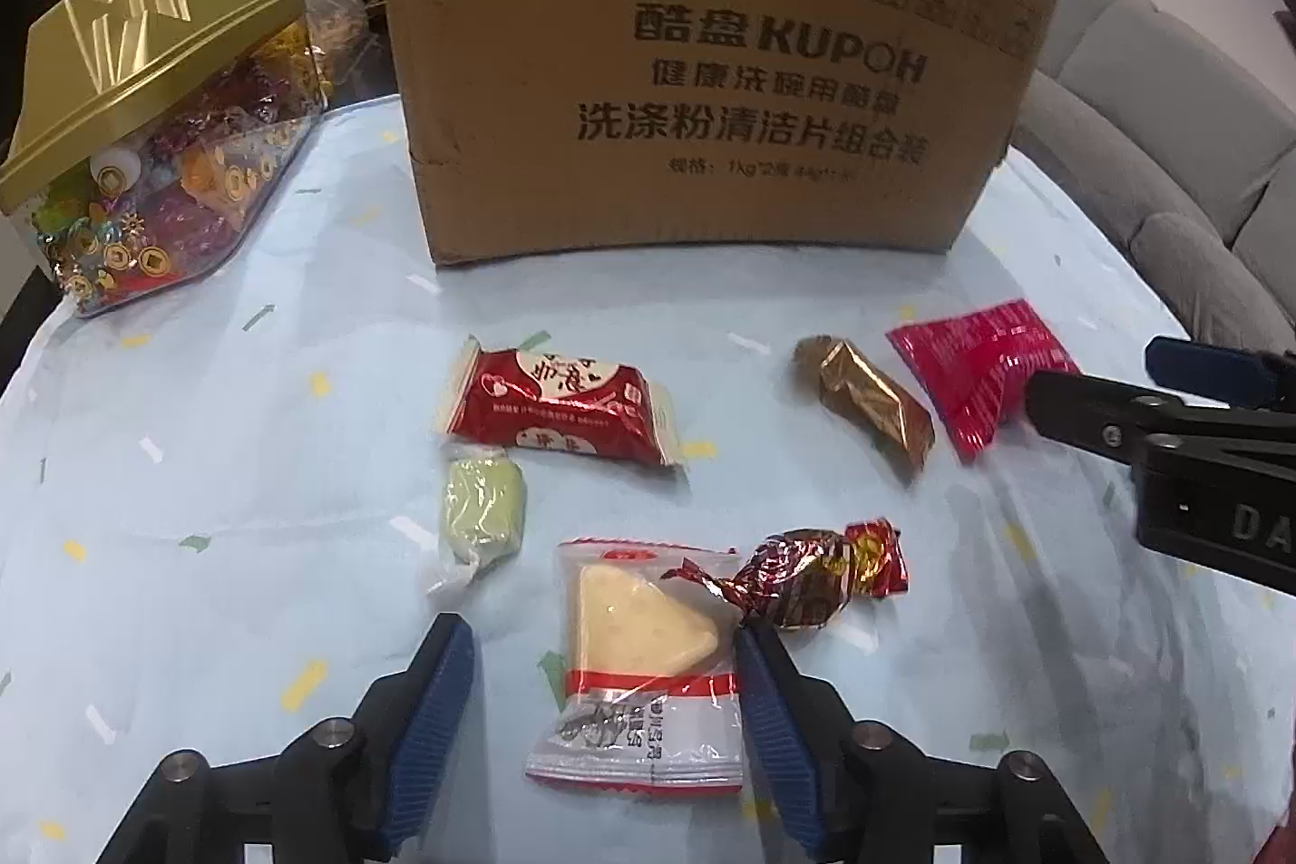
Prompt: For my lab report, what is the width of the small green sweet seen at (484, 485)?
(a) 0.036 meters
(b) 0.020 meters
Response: b

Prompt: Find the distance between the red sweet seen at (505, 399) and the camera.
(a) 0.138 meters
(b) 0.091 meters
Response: a

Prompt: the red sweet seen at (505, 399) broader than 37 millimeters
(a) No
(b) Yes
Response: a

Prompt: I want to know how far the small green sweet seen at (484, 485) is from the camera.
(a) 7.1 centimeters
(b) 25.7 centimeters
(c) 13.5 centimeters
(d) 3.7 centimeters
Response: c

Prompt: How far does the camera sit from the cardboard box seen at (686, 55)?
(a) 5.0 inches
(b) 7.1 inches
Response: a

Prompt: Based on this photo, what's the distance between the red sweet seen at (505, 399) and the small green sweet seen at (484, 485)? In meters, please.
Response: 0.022 meters.

